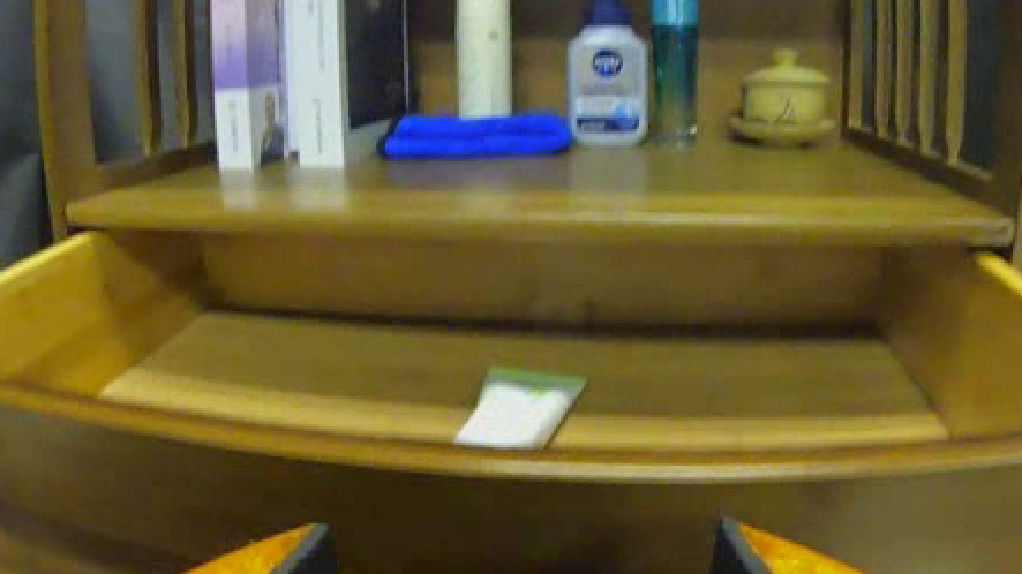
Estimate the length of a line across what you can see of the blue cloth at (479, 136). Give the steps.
True span ≈ 13.4 cm
Edges: (386, 136), (570, 136)
Apparent span = 570 - 386 = 184 px
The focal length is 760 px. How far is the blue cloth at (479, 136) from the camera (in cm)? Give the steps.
Distance = focal length * true span / apparent span = 760 * 13.4 / 184 = 55.3 cm
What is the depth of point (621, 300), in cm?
50.0
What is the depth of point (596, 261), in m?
0.49
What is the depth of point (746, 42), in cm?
65.7
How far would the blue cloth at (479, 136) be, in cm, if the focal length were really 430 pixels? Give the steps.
Distance = focal length * true span / apparent span = 430 * 13.4 / 184 = 31.3 cm
